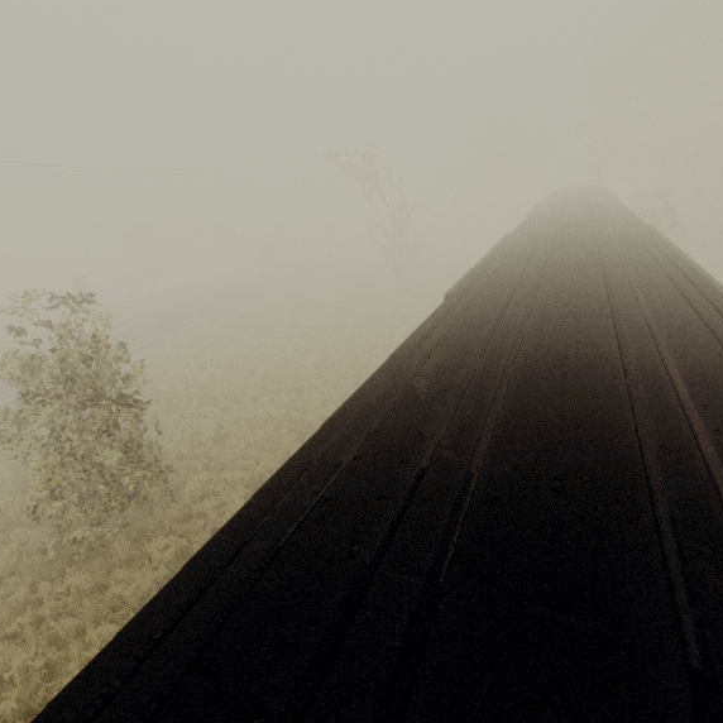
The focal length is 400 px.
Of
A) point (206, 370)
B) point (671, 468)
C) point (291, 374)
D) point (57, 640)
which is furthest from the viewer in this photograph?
point (206, 370)

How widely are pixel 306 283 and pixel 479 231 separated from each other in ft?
93.2

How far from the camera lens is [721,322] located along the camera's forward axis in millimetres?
4380

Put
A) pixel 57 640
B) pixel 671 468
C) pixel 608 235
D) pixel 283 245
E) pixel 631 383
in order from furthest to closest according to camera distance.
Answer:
pixel 283 245 > pixel 608 235 > pixel 57 640 > pixel 631 383 > pixel 671 468

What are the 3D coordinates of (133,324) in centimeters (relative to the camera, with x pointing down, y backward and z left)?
(-257, -2742, 1586)

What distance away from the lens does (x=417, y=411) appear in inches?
122

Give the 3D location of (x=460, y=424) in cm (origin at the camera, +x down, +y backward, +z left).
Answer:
(43, -280, -67)

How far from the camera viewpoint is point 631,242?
28.4ft

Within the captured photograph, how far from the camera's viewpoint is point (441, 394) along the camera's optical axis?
3.28 meters

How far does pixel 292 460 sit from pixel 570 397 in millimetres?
2019

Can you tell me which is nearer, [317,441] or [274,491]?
[274,491]

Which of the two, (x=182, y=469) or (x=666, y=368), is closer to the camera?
(x=666, y=368)

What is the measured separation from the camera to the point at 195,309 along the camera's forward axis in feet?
97.5

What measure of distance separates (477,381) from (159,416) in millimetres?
14627

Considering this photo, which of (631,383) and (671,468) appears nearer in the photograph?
(671,468)

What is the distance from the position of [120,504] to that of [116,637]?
7.79m

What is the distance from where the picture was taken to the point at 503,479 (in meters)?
2.20

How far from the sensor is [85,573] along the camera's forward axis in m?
8.69

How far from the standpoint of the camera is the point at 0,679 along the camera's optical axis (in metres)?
6.78

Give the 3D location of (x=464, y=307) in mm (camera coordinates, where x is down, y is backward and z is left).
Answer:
(-727, -5592, -1389)

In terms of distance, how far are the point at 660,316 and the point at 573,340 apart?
136 cm
